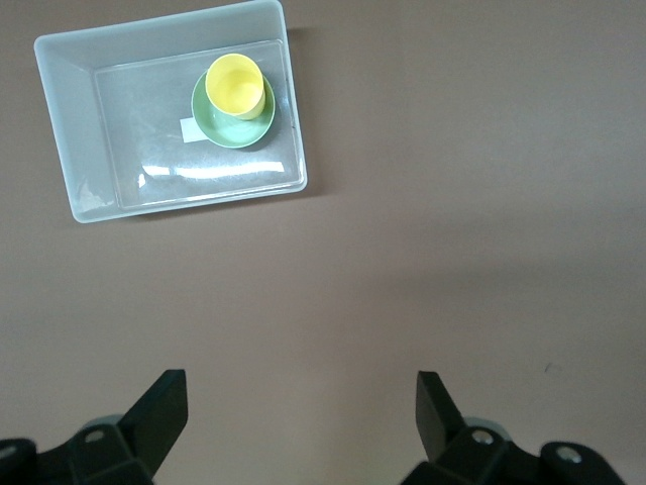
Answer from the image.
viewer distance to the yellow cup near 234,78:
53 centimetres
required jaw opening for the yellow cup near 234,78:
8 centimetres
